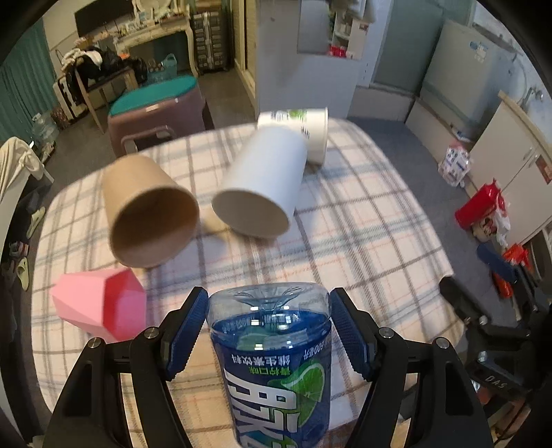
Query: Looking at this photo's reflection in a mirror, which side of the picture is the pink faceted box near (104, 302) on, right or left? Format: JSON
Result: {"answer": "right"}
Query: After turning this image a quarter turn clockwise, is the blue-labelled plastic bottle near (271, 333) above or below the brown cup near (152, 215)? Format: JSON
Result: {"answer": "below"}
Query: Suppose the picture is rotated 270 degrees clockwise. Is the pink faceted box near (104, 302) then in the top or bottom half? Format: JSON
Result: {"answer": "bottom"}
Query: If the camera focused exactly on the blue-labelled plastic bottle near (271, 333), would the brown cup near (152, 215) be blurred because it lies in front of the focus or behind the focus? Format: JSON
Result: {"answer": "behind the focus"}
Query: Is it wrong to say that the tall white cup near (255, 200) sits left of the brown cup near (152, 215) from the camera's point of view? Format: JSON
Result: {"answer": "yes"}
